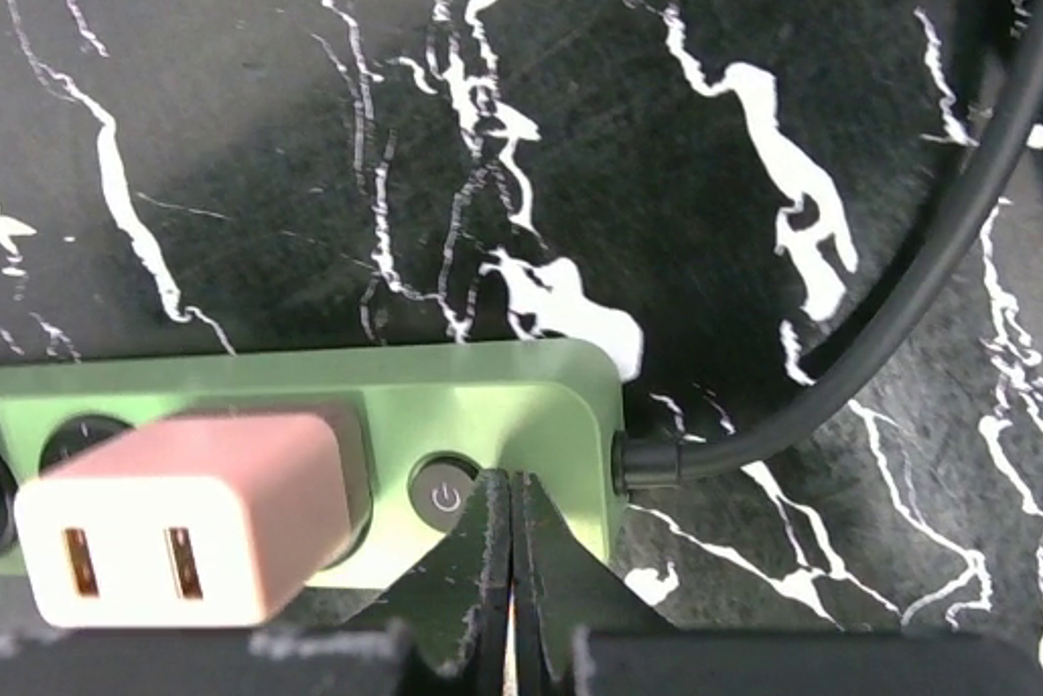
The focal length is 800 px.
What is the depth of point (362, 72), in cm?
17.0
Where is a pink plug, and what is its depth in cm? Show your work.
Position in the image: (189, 512)
Edge pixels: (20, 537), (349, 510)
Size in pixels = √((349 - 20)² + (537 - 510)²) = 330 px
True size ≈ 5.1 cm
Depth = focal length · true size / size in pixels = 800 · 5.1 / 330 = 12.4 cm
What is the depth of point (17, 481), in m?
0.178
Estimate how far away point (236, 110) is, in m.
0.179
